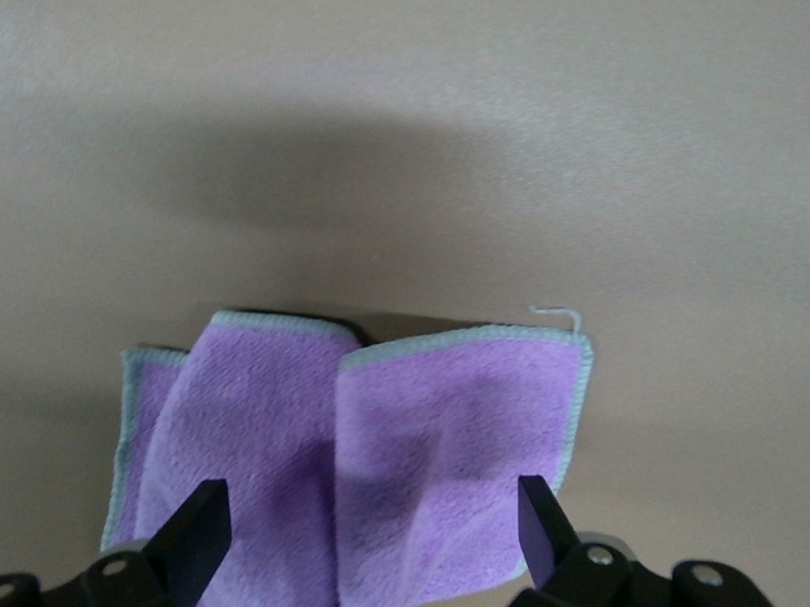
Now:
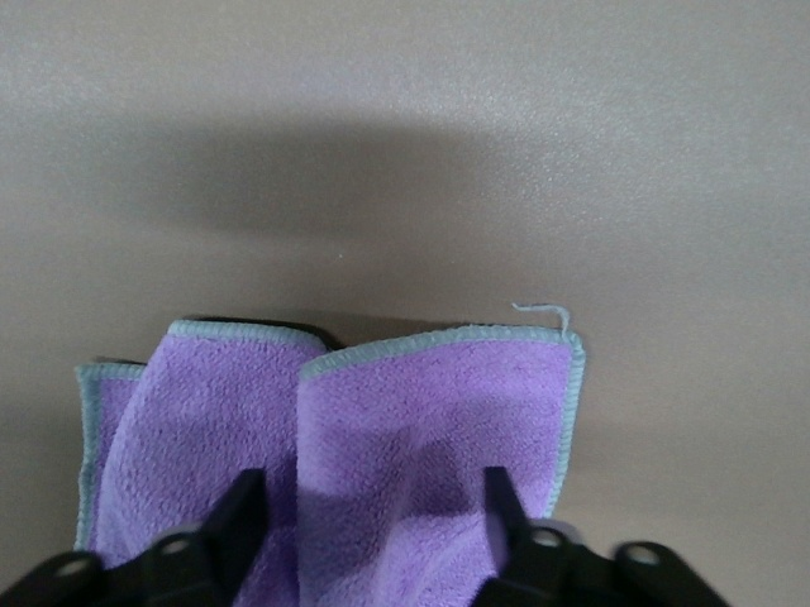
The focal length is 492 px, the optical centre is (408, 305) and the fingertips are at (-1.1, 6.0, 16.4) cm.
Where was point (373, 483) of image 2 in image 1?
[408, 464]
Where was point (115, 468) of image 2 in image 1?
[162, 446]
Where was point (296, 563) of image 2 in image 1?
[336, 533]
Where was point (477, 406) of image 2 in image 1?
[494, 399]
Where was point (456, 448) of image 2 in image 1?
[474, 436]
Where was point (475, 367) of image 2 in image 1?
[493, 363]
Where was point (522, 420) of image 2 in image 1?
[533, 412]
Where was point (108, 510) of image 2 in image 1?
[152, 485]
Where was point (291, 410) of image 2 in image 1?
[326, 396]
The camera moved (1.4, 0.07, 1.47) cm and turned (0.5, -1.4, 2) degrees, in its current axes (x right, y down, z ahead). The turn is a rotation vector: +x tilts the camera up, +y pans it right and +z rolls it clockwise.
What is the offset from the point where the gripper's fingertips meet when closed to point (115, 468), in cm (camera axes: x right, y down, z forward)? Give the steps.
Match in image 1: (162, 446)
Lens distortion: small
With the camera's turn undone = (162, 446) rotated by (-0.5, 1.4, -2) degrees = (181, 457)
Shift in x = 181 − 115 = 66 px
Pixels from centre = 181 − 408 = -227 px
Depth = (focal length × move right − pixels from centre × move ahead) / shift = (492 × 1.4 − (-227) × 1.47) / 66 = (688.8 − (-333.69)) / 66 = 1022.49 / 66 = 15.5 cm
Right of the camera = (x − centre x) × depth / focal length = (115 − 408) × 15.5 / 492 = -9.2 cm
Down from the camera = (y − centre y) × depth / focal length = (468 − 305) × 15.5 / 492 = 5.1 cm
Offset = (right, down, depth) − fingertips = (-9.2, 5.1, 15.5) − (-1.1, 6.0, 16.4) = (-8.1, -0.9, -0.9) cm
Between the fingers? no
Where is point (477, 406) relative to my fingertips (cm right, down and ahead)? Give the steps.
Match in image 1: (494, 399)
Lens distortion: small
With the camera's turn undone = (494, 399) rotated by (-0.5, 1.4, -2) degrees = (510, 401)
Shift in x = 510 − 477 = 33 px
Pixels from centre = 510 − 408 = 102 px
Depth = (focal length × move right − pixels from centre × move ahead) / shift = (492 × 1.4 − 102 × 1.47) / 33 = (688.8 − 149.94) / 33 = 538.86 / 33 = 16.3 cm
Right of the camera = (x − centre x) × depth / focal length = (477 − 408) × 16.3 / 492 = 2.3 cm
Down from the camera = (y − centre y) × depth / focal length = (406 − 305) × 16.3 / 492 = 3.3 cm
Offset = (right, down, depth) − fingertips = (2.3, 3.3, 16.3) − (-1.1, 6.0, 16.4) = (3.4, -2.7, -0.1) cm
Between the fingers? no
